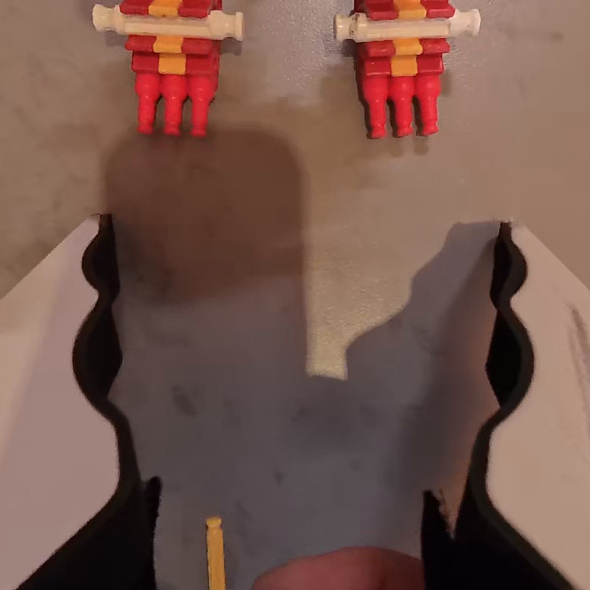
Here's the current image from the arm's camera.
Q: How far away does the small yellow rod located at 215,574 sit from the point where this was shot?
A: 144 mm.
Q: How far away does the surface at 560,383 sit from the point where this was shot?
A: 87 mm.
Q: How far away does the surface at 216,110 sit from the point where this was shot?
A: 152 mm.
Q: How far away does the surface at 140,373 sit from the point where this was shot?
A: 150 mm.
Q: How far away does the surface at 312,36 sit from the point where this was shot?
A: 153 mm.
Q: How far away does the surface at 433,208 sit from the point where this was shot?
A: 152 mm.
